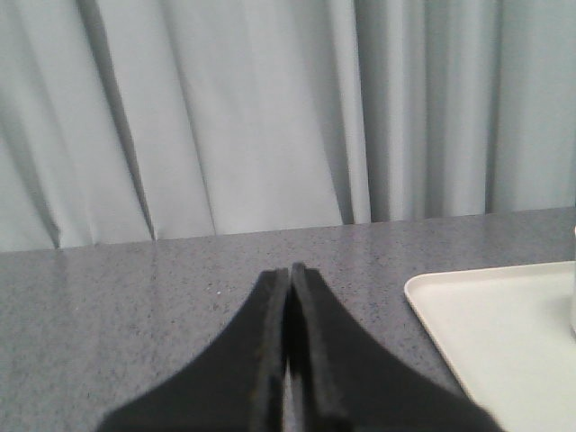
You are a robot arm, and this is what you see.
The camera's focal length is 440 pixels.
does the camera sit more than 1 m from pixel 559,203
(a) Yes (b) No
(b) No

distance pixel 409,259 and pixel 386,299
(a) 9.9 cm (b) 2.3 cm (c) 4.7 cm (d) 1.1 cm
(a) 9.9 cm

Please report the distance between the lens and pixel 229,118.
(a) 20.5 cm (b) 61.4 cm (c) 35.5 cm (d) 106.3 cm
(b) 61.4 cm

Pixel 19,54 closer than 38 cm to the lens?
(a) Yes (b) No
(b) No

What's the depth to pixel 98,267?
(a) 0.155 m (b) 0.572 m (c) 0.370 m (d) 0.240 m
(b) 0.572 m

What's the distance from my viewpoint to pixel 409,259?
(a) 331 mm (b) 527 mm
(b) 527 mm

